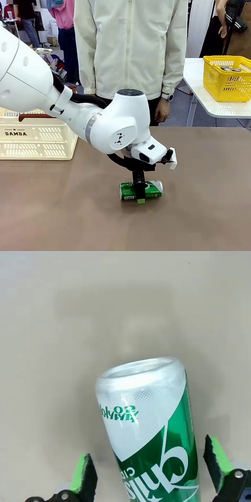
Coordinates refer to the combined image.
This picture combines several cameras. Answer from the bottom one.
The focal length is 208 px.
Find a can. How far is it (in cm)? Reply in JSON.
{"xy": [150, 451], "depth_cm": 10.1}
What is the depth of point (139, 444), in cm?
10.0
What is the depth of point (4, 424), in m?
0.14
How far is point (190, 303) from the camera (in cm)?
13.5
